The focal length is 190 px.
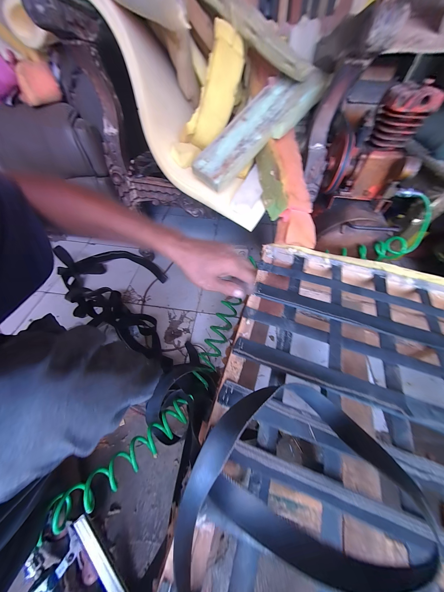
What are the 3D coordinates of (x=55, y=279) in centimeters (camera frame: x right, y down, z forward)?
(-64.2, -6.4, 72.9)

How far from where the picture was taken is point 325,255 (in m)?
0.467

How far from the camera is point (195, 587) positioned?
193 millimetres

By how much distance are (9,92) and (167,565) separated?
1.095 meters

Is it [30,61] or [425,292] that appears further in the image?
[30,61]

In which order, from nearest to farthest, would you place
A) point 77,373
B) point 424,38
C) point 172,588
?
1. point 77,373
2. point 172,588
3. point 424,38

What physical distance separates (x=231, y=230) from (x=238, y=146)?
0.222 meters

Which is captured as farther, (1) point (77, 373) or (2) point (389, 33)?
(2) point (389, 33)

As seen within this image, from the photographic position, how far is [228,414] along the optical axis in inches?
9.54

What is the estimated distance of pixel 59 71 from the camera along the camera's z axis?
1.734 feet

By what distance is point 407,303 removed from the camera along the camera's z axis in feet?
1.267

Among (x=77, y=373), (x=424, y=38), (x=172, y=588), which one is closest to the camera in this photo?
(x=77, y=373)

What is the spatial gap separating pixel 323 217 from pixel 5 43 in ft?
3.359

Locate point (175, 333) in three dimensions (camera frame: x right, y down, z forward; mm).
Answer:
(-163, 131, 661)

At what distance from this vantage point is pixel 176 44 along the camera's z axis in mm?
422

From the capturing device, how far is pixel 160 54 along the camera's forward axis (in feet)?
1.526

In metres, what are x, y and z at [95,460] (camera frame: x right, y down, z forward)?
(-0.313, 0.407, 0.467)

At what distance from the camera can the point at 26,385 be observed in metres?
0.140

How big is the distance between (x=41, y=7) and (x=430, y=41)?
818 mm

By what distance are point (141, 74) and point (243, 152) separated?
27.7 centimetres

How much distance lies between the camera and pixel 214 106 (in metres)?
0.458

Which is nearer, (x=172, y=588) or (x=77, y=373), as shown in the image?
(x=77, y=373)

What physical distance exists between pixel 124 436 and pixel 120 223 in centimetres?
54.3
